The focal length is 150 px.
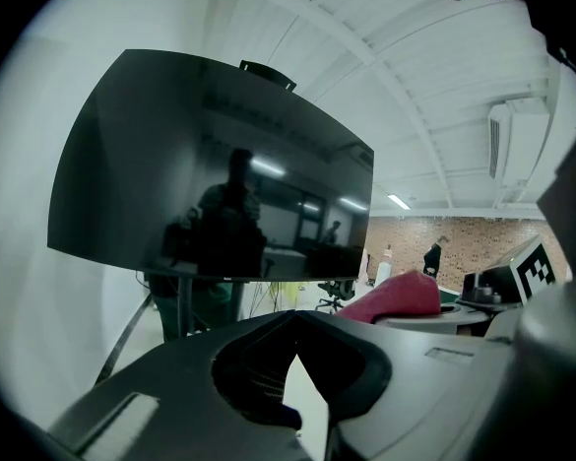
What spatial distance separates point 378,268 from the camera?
4.451 meters

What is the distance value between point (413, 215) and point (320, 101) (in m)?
4.309

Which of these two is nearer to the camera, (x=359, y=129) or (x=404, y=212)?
(x=359, y=129)

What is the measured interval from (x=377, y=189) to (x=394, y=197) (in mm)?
653

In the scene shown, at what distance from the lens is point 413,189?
306.6cm

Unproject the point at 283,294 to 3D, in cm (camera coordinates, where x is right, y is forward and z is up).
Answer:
(-8.1, 228.7, -102.4)

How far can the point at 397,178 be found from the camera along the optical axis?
2.860 meters

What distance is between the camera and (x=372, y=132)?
1824 millimetres

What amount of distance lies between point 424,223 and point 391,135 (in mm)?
3281

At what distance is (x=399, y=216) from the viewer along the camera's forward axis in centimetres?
418.6

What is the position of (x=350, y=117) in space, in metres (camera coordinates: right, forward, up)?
(0.848, 1.679, 1.560)

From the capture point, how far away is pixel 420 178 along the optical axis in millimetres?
2521

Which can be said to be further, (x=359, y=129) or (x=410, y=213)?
(x=410, y=213)

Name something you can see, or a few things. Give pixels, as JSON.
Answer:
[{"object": "person", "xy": [430, 257]}, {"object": "cloth", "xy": [394, 296]}, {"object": "TV", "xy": [208, 173]}]

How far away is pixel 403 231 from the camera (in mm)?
4012

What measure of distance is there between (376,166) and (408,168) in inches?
25.60

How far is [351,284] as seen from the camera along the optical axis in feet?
6.969
